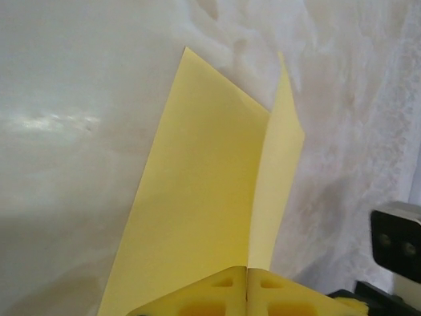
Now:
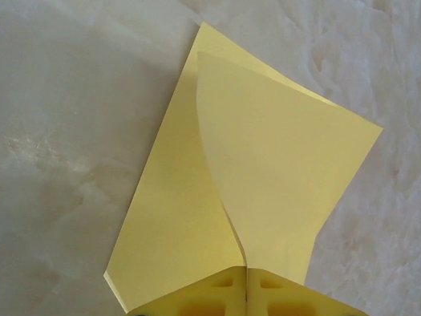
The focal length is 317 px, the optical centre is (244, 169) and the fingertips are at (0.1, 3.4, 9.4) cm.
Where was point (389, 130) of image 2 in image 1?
[338, 54]
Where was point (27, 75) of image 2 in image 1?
out of view
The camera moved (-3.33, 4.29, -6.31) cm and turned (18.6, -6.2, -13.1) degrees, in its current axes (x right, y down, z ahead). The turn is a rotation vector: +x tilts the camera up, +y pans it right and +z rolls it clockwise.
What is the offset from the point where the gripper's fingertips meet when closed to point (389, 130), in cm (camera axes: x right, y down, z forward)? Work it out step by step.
Match in image 1: (338, 54)
Lens distortion: small
With the camera's turn undone = (338, 54) rotated by (-18.6, 6.2, 13.1) degrees = (383, 186)
Shift in y = 186 - 130 = 56 px
Pixels from centre = 186 - 169 = 17 px
Depth = (focal length * move down - pixels from centre * move ahead) / shift = (317 * 4.29 - 17 * (-6.31)) / 56 = (1359.93 - (-107.27)) / 56 = 1467.2 / 56 = 26.2 cm
Right of the camera = (x - centre x) * depth / focal length = (389 - 244) * 26.2 / 317 = 12.0 cm
Down from the camera = (y - centre y) * depth / focal length = (130 - 169) * 26.2 / 317 = -3.2 cm
From the fingertips = (right, down, depth) - fingertips = (12.0, -3.2, 26.2) - (0.1, 3.4, 9.4) = (11.9, -6.6, 16.8) cm
Between the fingers? no
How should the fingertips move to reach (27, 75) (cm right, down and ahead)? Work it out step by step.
Match in image 1: out of view, so can't triangulate
Estimated depth ≈ 8.9 cm
Right of the camera = (x - centre x) * depth / focal length = (27 - 244) * 8.9 / 317 = -6.1 cm
Down from the camera = (y - centre y) * depth / focal length = (75 - 169) * 8.9 / 317 = -2.6 cm
From the fingertips = (right, down, depth) - fingertips = (-6.1, -2.6, 8.9) - (0.1, 3.4, 9.4) = (-6.2, -6.0, -0.5) cm
Between the fingers? no
